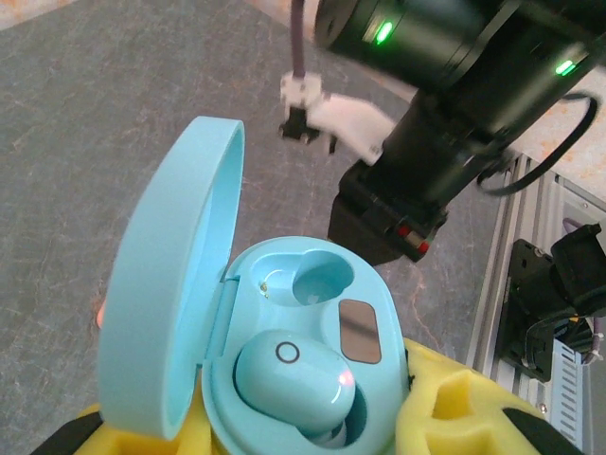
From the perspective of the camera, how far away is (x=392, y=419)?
0.213ft

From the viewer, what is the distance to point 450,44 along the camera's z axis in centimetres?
15.0

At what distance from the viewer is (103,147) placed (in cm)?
43.0

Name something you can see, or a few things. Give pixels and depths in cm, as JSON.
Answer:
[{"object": "open teal oval case", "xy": [170, 284], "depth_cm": 4.6}]

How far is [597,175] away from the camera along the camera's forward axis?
25.65 inches

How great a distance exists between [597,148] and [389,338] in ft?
2.45

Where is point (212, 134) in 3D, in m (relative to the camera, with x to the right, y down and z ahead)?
(-0.015, -0.017, 0.067)

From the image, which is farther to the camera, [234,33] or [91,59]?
[234,33]

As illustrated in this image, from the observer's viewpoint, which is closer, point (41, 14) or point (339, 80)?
point (41, 14)

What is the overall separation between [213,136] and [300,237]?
3.8 centimetres

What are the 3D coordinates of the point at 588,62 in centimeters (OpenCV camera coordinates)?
(12.5, -7.2, 16.0)

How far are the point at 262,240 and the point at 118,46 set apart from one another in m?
0.35

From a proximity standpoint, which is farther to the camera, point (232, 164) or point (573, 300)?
point (573, 300)

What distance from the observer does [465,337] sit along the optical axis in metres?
0.44

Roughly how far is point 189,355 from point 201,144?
0.124ft

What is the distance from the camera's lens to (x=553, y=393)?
0.44 metres

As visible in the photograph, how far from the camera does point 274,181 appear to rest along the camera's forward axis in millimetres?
479

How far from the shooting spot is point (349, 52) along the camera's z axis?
154mm
